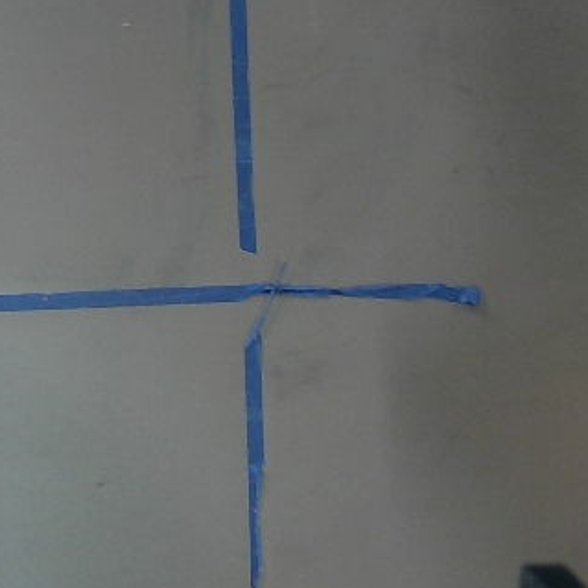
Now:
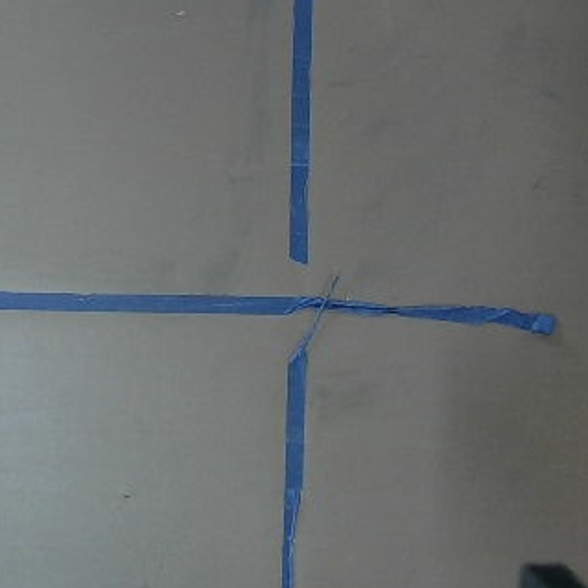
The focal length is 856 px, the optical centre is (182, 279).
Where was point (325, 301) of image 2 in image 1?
[275, 287]
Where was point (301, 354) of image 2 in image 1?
[256, 338]
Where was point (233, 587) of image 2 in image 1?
[204, 561]
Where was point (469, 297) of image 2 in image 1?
[404, 276]
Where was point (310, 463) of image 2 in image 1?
[270, 438]
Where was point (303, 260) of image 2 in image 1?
[252, 250]
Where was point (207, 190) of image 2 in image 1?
[160, 190]
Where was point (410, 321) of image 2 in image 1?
[352, 301]
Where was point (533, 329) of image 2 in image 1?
[462, 301]
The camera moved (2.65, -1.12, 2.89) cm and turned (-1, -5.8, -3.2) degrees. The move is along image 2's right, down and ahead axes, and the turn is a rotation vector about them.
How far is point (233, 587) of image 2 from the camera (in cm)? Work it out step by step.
Match in image 1: (204, 561)
Lens distortion: small
Without the rotation = (204, 561) rotated by (1, 5.8, 3.2) degrees = (275, 550)
Disparity in x = 275 - 233 = 42 px
Pixels from centre = 275 - 182 = 93 px
Depth = (focal length · move right - pixels from centre · move ahead) / disparity = (856 · 2.65 - 93 · 2.89) / 42 = (2268.4 - 268.77) / 42 = 1999.63 / 42 = 47.6 cm
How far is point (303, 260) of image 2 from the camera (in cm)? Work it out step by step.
Match in image 1: (252, 250)
Lens distortion: small
Without the rotation = (252, 250) rotated by (1, 5.8, 3.2) degrees = (342, 241)
Disparity in x = 342 - 303 = 39 px
Pixels from centre = 342 - 182 = 160 px
Depth = (focal length · move right - pixels from centre · move ahead) / disparity = (856 · 2.65 - 160 · 2.89) / 39 = (2268.4 - 462.4) / 39 = 1806 / 39 = 46.3 cm
